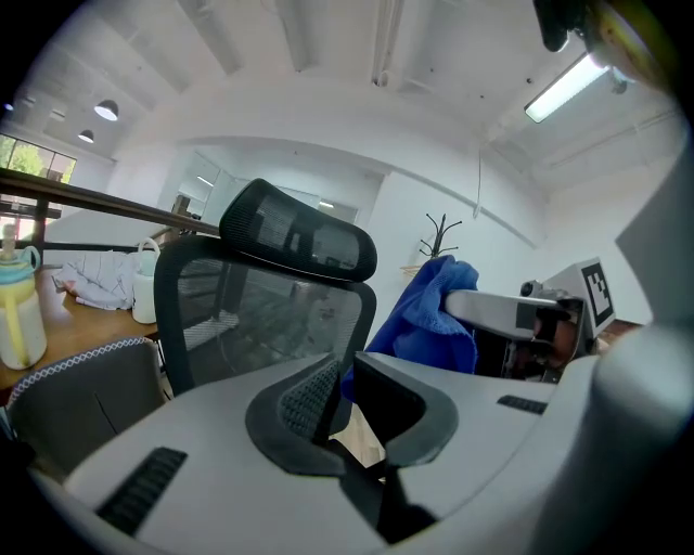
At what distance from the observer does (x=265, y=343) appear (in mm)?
314

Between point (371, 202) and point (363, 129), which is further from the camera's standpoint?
point (371, 202)

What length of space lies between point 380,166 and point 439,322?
1894 millimetres

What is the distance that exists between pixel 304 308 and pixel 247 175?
4.455m

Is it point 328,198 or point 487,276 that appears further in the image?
point 328,198

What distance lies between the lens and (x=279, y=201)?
30.2cm

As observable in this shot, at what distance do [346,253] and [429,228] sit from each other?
4.762ft

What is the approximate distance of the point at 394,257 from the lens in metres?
1.527

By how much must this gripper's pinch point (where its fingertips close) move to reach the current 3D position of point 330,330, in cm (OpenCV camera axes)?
(-4.9, 9.8, 32.0)

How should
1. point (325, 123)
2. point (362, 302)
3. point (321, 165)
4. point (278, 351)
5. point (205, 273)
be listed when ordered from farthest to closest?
point (321, 165) > point (325, 123) > point (362, 302) > point (278, 351) > point (205, 273)

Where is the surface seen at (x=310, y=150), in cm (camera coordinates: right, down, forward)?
(-39.5, -142.7, 158.9)

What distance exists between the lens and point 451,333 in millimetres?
101

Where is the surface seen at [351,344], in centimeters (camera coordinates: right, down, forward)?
(2.0, 21.2, 47.5)

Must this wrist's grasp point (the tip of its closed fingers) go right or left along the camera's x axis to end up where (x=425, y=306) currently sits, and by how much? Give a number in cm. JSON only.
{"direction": "right", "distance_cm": 5.2}

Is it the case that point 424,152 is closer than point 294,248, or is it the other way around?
point 294,248

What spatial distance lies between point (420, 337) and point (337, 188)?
3755mm

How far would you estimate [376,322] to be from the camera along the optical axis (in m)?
1.547

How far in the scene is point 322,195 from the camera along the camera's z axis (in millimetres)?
3354

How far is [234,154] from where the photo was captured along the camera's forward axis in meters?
2.812

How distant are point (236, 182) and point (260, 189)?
4.656 metres

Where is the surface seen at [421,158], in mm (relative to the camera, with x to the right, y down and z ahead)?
(814, -1245, 1449)

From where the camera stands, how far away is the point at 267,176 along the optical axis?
328.3cm

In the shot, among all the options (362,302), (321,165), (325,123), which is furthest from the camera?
(321,165)

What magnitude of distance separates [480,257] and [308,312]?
1970mm

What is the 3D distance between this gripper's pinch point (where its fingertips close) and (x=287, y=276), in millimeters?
271

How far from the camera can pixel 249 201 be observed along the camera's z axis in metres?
0.234

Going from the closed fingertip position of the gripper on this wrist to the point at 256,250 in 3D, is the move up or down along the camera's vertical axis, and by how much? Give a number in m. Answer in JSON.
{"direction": "up", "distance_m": 0.097}
